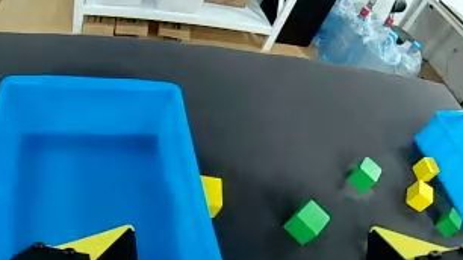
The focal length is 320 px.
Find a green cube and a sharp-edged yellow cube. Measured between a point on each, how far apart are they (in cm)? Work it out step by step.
Green cube: at (307, 222), depth ≈ 30.0 cm
Sharp-edged yellow cube: at (211, 180), depth ≈ 29.6 cm
Difference across the image ≈ 10.4 cm
Depth difference = 30.0 - 29.6 = 0.4 cm
Distance = √(difference across the image² + depth difference²) = √(10.4² + 0.4²) = 10.4 cm
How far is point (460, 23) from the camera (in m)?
2.06
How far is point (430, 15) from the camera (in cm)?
278.4
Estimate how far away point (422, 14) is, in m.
2.84
